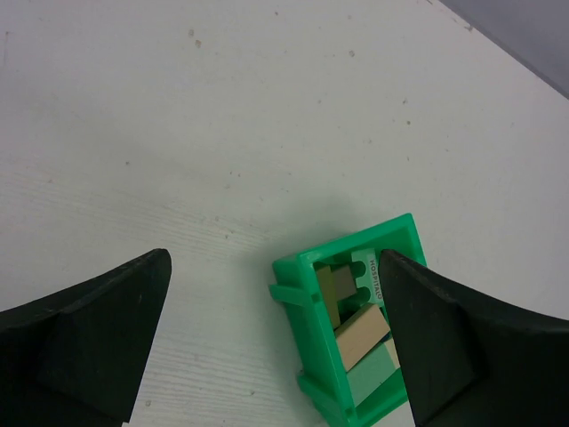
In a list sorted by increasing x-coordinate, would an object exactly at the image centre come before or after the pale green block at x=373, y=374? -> Before
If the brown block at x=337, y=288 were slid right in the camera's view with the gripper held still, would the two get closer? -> No
